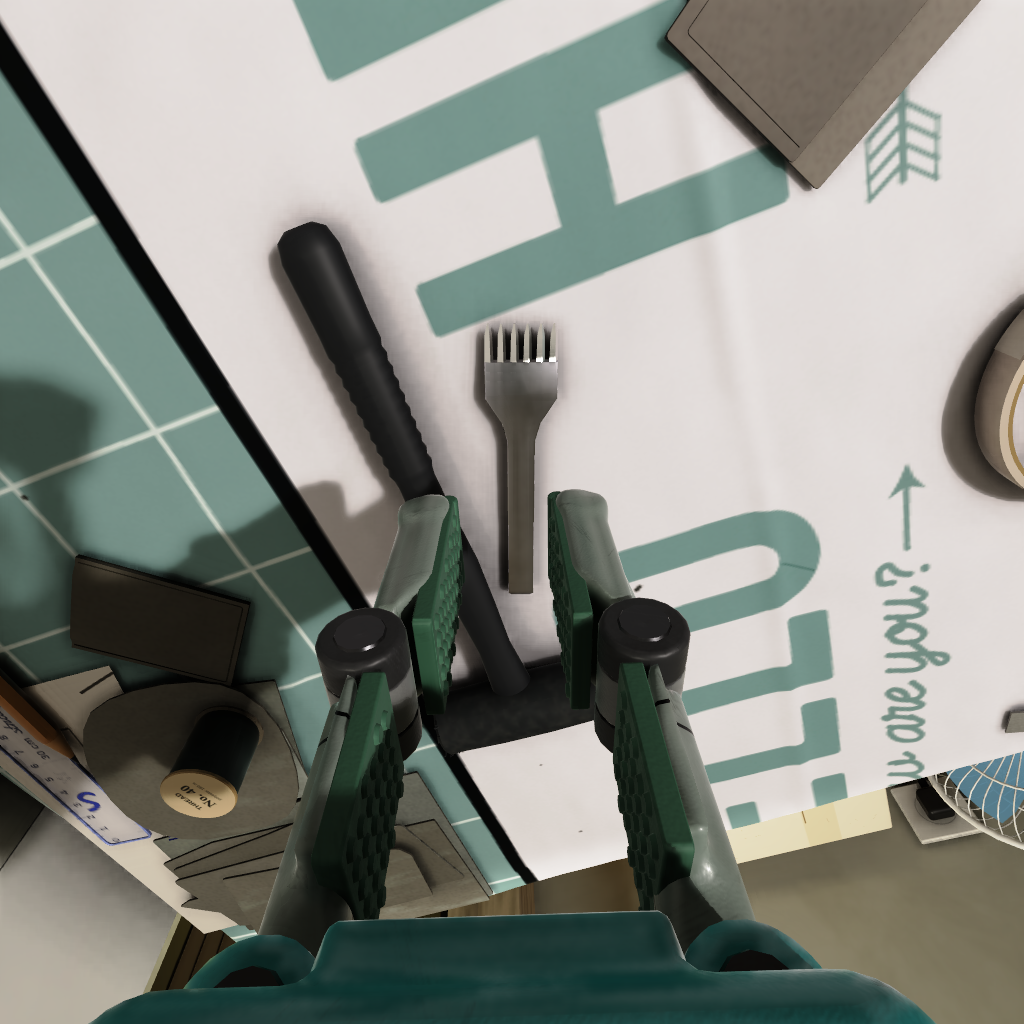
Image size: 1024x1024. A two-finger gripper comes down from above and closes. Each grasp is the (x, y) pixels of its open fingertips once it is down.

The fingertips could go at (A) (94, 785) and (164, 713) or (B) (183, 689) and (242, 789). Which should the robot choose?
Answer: B

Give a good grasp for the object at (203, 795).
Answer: [[161, 722], [282, 759]]

